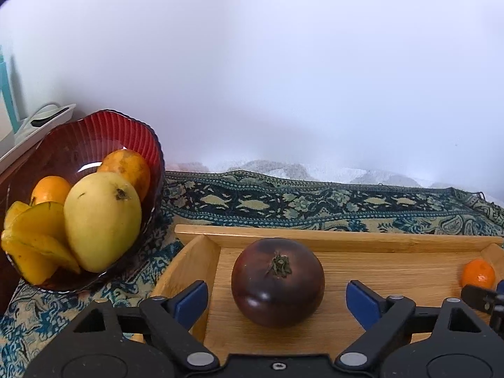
Input: narrower than 0.1 metres, the dark purple round fruit at pixel <277, 281>? Answer yes or no.
Output: yes
Input: quick check: the yellow mango at pixel <101, 220> or the wooden tray at pixel <384, 261> closer to cam?
Output: the yellow mango
